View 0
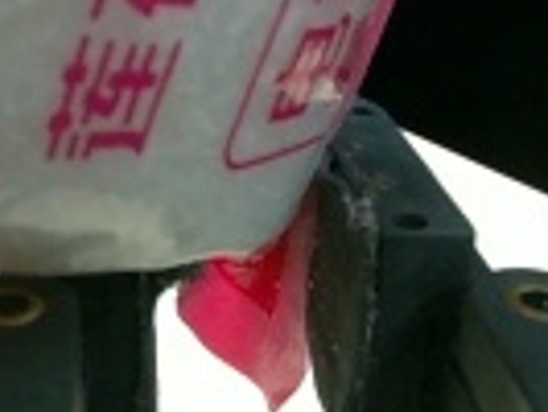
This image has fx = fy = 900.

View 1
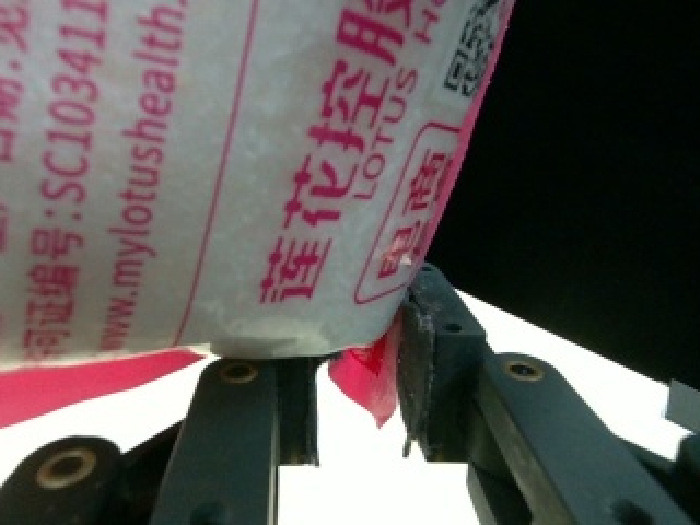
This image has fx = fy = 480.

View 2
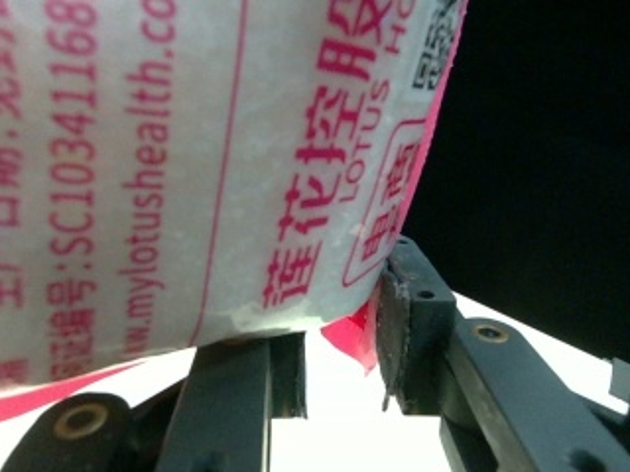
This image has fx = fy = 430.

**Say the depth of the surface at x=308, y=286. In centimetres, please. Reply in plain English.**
The distance from the camera to the surface at x=308, y=286 comes out to 6.9 cm.

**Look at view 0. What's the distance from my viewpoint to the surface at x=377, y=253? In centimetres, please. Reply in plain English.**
From the lens, the surface at x=377, y=253 is about 7.7 cm away.

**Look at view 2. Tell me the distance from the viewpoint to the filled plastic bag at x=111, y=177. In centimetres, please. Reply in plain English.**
The distance from the camera to the filled plastic bag at x=111, y=177 is 4.7 cm.

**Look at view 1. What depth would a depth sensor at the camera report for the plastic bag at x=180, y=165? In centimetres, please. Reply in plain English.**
The distance from the camera to the plastic bag at x=180, y=165 comes out to 4.8 cm.

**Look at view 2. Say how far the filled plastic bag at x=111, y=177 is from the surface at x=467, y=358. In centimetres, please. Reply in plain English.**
The real-world distance between the filled plastic bag at x=111, y=177 and the surface at x=467, y=358 is approximately 5.7 cm.

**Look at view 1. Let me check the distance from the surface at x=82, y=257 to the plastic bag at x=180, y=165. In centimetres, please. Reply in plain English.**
Between the surface at x=82, y=257 and the plastic bag at x=180, y=165, the distance is 1.5 cm.

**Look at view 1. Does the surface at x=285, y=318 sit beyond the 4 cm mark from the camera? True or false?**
true

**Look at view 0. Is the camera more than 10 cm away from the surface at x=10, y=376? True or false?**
false

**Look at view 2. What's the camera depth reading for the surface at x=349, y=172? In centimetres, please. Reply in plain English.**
Seen from the camera, the surface at x=349, y=172 lies at a depth of 6.1 cm.

